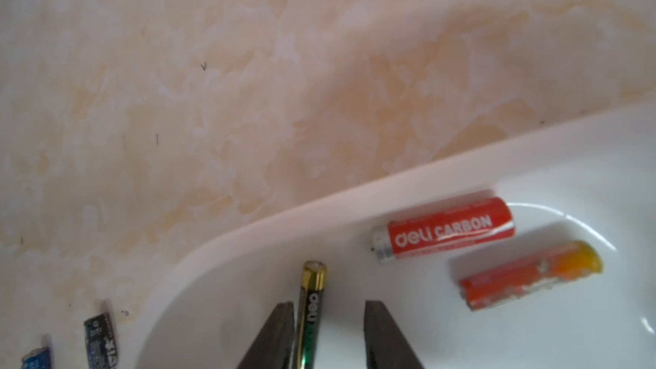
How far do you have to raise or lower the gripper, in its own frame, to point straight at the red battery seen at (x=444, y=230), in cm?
2.8 up
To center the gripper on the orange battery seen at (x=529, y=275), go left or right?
right
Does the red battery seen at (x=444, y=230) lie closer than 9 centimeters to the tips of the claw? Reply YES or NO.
YES.
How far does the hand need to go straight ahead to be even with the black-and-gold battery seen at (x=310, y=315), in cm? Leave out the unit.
0.7
